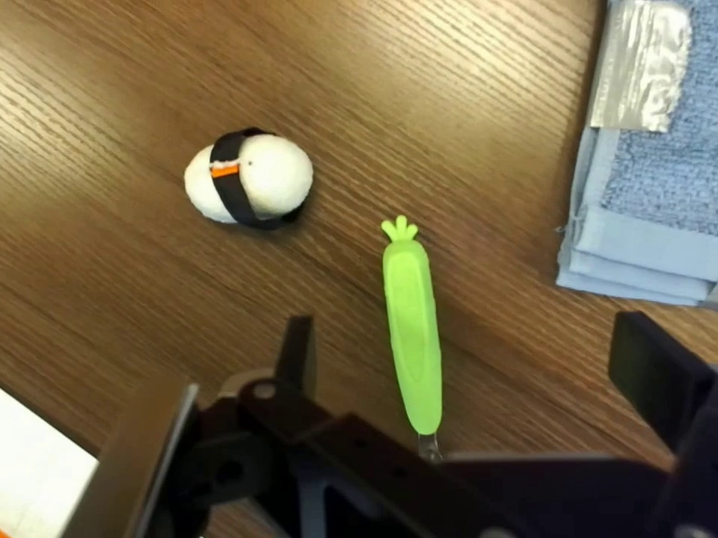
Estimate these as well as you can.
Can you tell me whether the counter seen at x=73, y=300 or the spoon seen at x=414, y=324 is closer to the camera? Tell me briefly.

The spoon is closer.

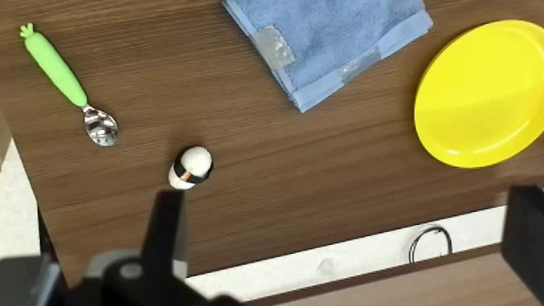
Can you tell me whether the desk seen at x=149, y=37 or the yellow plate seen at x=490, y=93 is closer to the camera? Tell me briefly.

The desk is closer.

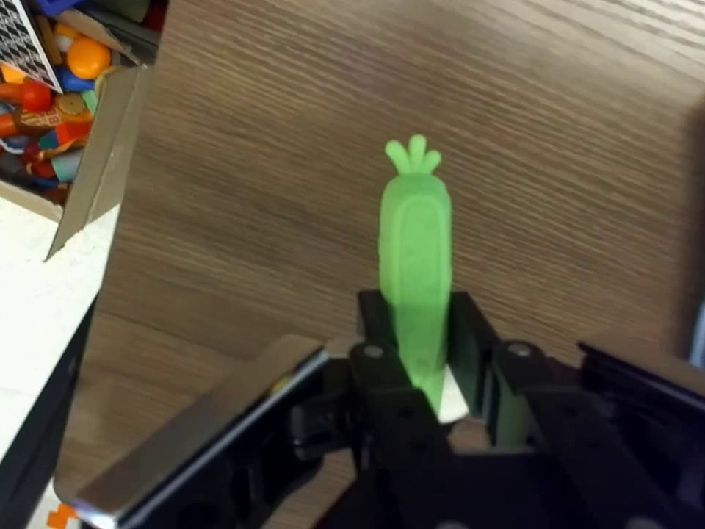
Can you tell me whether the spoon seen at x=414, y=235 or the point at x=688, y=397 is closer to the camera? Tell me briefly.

The point at x=688, y=397 is closer.

